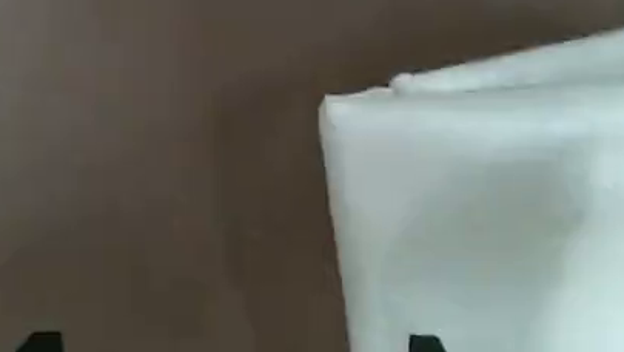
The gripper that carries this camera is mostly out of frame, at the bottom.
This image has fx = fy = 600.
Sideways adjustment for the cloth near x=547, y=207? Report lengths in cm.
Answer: Right by 8.3 centimeters
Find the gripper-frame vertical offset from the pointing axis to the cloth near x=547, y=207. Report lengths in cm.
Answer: Up by 3.4 centimeters
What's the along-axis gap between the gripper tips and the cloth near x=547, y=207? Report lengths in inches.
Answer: About 0.4 inches
